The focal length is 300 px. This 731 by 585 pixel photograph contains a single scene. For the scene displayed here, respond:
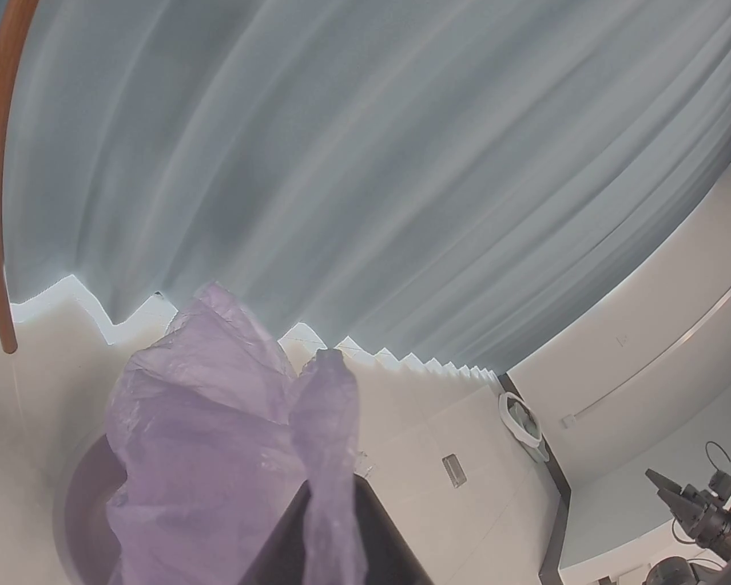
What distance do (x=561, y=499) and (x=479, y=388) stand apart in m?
1.099

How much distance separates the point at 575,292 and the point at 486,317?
72.0cm

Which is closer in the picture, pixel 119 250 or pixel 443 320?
pixel 119 250

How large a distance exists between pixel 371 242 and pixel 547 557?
1.645 m

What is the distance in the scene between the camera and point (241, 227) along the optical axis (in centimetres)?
47.5

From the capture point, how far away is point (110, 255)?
0.392m

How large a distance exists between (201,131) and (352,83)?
0.706 feet

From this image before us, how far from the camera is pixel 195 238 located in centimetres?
50.1

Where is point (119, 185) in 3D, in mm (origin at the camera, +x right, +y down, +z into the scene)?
(-365, -175, 349)

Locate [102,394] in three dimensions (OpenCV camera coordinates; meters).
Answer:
(-0.445, 0.164, 0.365)

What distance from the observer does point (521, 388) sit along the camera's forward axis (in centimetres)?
213.1

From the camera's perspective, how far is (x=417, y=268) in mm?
769

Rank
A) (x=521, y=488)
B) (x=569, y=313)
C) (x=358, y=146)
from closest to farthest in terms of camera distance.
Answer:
(x=358, y=146)
(x=521, y=488)
(x=569, y=313)

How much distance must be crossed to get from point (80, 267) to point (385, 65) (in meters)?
0.628

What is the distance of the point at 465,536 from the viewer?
2.468 feet

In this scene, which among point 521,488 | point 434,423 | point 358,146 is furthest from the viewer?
point 521,488

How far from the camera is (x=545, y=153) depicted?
62.4cm

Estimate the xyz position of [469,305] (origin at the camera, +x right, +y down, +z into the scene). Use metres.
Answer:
(0.390, 0.043, 1.086)

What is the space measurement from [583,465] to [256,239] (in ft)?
8.378

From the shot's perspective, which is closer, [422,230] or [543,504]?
[422,230]

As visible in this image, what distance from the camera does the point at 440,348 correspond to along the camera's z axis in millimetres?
1336

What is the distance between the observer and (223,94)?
0.304 m
